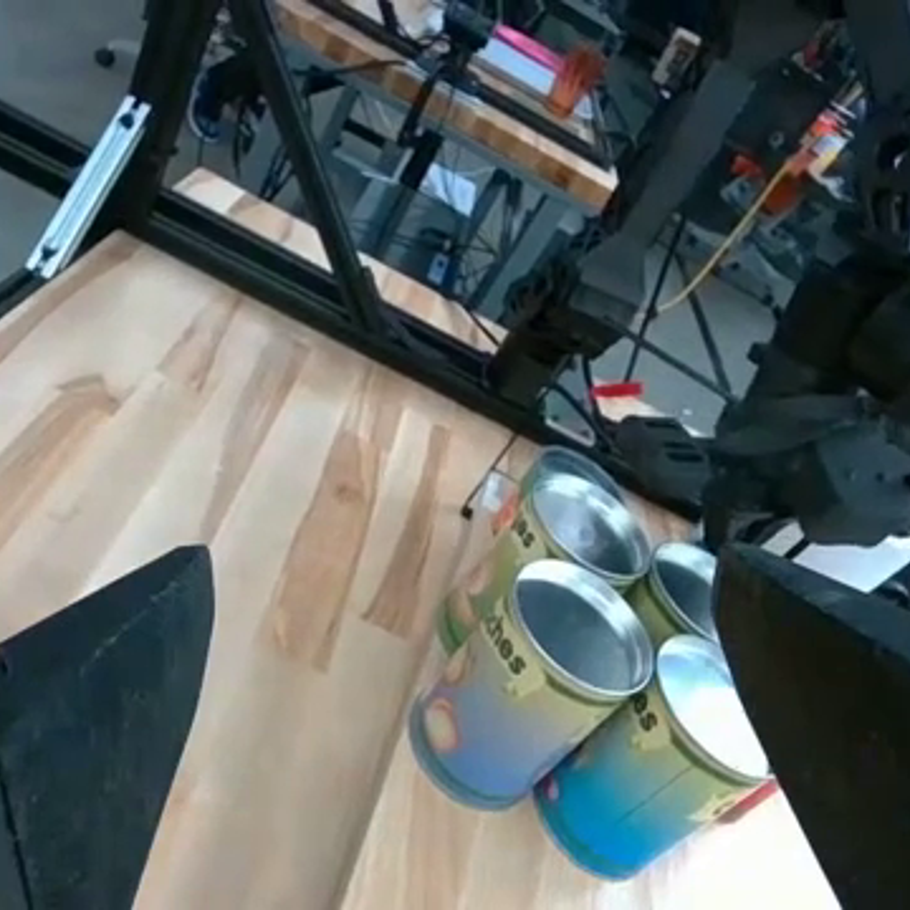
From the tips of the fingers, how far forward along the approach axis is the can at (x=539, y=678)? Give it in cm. 18.3 cm
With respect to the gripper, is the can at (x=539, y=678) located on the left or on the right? right
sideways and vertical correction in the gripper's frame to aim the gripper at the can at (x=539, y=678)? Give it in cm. 4.3 cm to the right, 14.6 cm down
